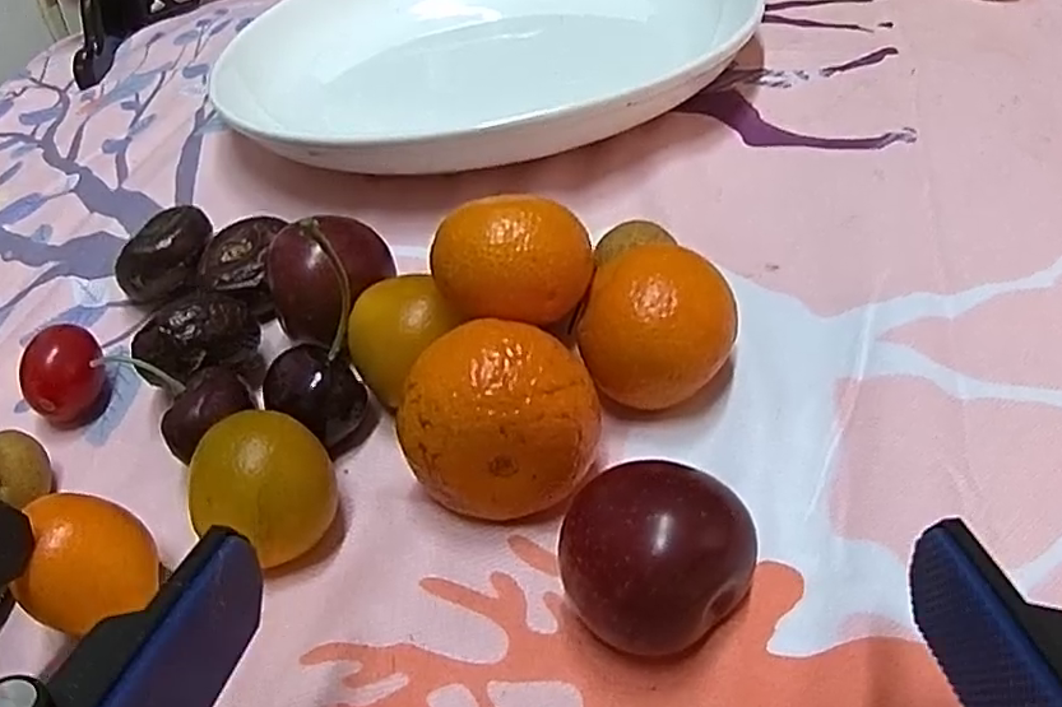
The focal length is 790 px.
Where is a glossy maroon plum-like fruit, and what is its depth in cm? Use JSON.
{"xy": [659, 542], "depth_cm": 13.5}
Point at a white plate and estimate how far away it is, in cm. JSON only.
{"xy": [504, 47], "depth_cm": 36.9}
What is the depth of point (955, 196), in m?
0.247
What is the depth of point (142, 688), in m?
0.071
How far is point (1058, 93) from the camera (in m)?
0.294
